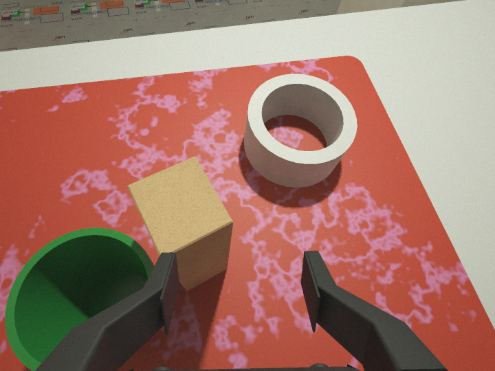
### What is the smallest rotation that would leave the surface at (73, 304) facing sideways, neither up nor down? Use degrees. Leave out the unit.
9

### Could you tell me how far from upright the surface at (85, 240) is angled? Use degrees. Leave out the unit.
3

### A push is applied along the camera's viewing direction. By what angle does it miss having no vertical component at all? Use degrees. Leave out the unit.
65

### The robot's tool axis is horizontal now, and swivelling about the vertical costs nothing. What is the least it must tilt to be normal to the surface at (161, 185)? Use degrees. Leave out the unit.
90

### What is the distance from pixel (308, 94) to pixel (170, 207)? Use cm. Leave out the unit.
21.4

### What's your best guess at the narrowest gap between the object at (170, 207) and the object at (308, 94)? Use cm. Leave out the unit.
7.6

